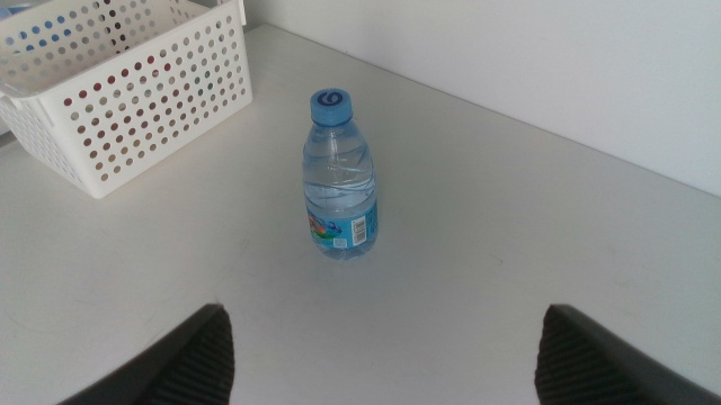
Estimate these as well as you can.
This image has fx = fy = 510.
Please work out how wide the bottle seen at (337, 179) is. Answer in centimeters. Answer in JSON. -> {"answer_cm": 6.0}
